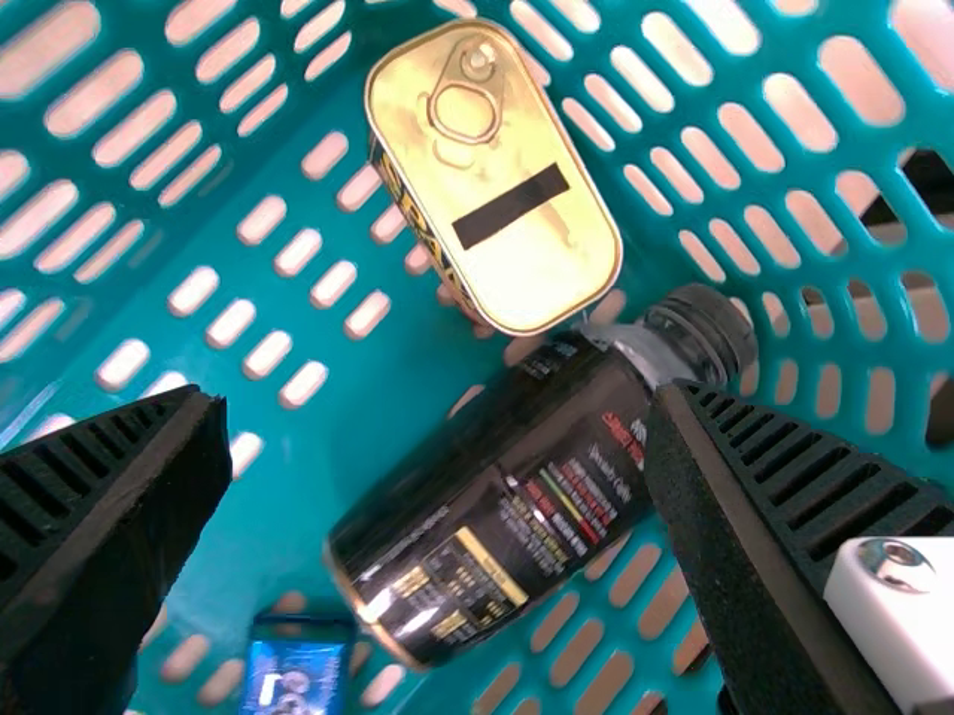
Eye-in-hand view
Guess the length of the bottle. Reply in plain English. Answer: In the real world, the longest dimension of the bottle is about 6.4 inches.
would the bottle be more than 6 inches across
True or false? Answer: False.
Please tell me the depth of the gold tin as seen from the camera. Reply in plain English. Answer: The depth of the gold tin is 7.6 inches.
